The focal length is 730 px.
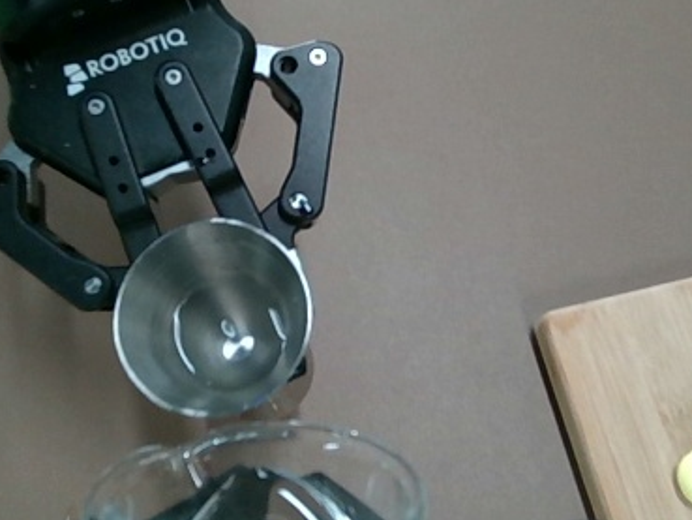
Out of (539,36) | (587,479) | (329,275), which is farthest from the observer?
(539,36)

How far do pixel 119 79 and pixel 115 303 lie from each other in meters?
0.064

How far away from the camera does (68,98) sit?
0.197m

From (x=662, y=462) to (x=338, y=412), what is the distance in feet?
0.446

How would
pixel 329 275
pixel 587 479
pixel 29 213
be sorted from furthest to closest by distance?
pixel 329 275 → pixel 587 479 → pixel 29 213

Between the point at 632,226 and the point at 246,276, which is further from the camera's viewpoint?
the point at 632,226

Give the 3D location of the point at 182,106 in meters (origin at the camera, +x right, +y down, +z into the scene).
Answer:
(-0.044, -0.042, 0.195)

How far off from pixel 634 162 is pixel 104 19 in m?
0.273

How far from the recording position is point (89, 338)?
33.4cm

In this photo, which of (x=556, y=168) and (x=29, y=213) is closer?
(x=29, y=213)

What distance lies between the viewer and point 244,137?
36.8 centimetres

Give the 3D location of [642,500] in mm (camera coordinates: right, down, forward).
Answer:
(119, 96, 297)

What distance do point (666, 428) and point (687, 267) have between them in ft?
0.277

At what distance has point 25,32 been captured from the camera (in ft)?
0.622

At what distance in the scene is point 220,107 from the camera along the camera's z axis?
7.79 inches

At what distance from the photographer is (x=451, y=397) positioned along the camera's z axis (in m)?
0.328

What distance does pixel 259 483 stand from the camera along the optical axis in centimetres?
14.4

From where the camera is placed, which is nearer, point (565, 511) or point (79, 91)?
point (79, 91)

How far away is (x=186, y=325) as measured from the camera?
7.37 inches

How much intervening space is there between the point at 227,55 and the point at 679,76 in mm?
283

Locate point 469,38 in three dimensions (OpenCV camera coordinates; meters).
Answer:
(0.067, -0.120, 0.390)

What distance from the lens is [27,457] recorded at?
1.039 feet

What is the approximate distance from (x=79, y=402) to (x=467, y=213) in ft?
0.660
